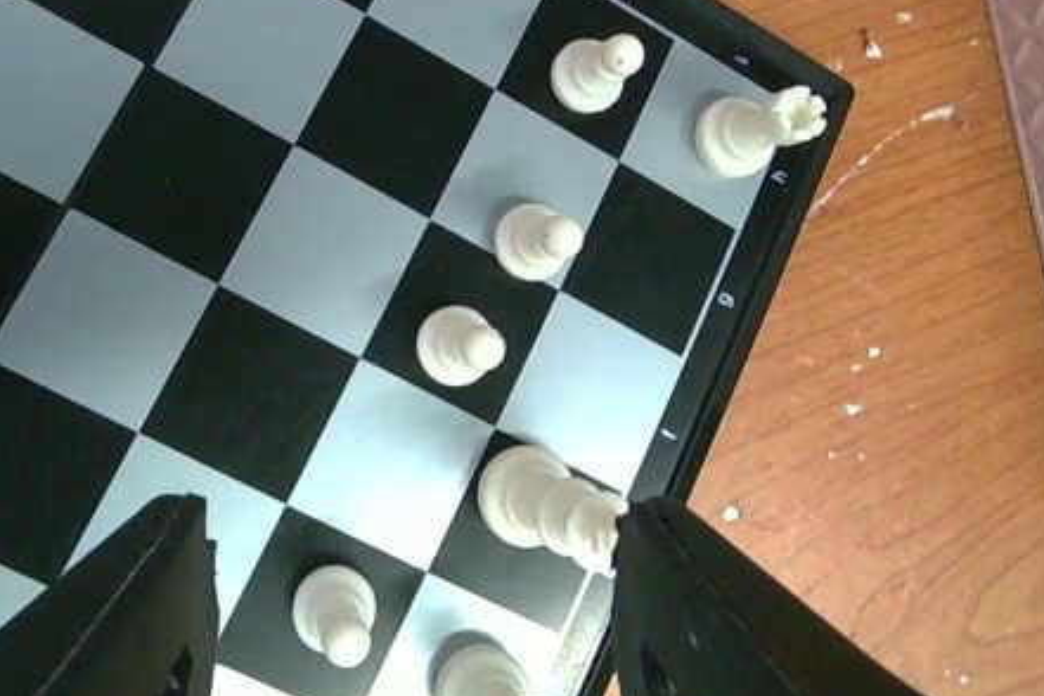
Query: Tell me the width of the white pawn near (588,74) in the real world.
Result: I'd put it at 1.5 centimeters.
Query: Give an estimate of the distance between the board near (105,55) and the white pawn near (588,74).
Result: Estimated: 9.7 centimeters.
